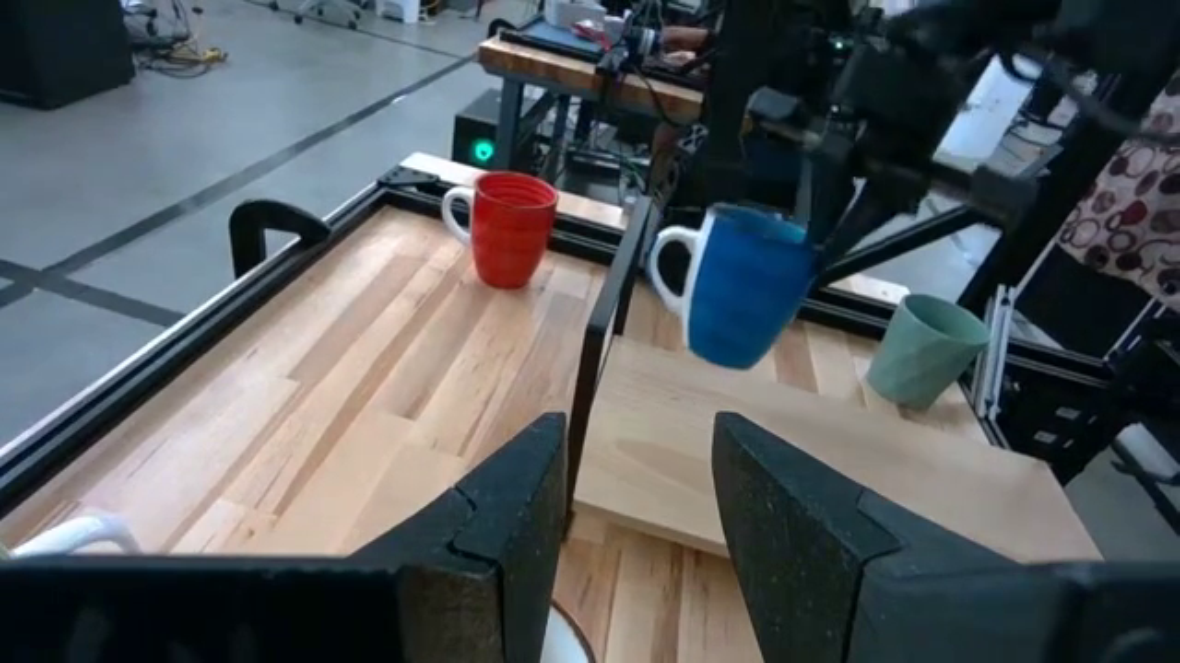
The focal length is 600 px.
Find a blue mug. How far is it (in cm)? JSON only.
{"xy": [751, 266], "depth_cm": 40.1}
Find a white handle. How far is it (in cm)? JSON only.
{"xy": [456, 194], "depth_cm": 68.2}
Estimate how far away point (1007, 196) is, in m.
0.33
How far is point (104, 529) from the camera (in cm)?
27.9
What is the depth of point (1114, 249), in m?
2.42
